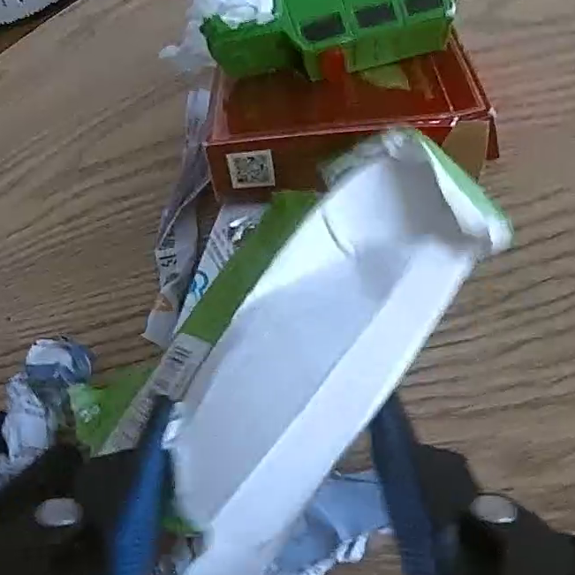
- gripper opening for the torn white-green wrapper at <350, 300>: 3.4 cm
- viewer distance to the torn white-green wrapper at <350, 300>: 10.4 cm
